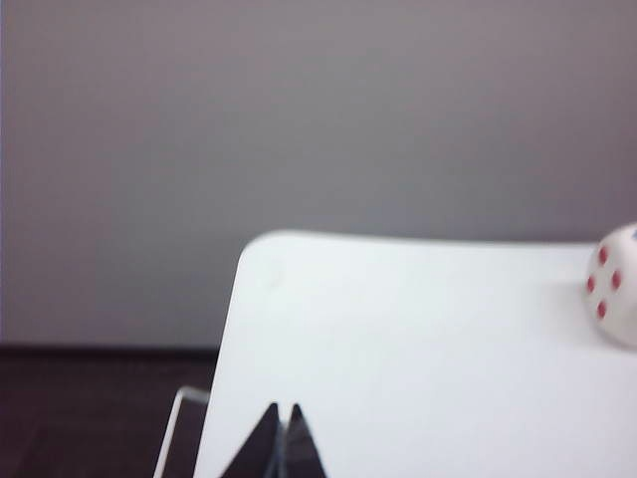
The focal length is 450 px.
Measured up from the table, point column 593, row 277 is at 1.2 in.
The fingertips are 8.4 in off the table.
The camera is 11.8 in above the table.
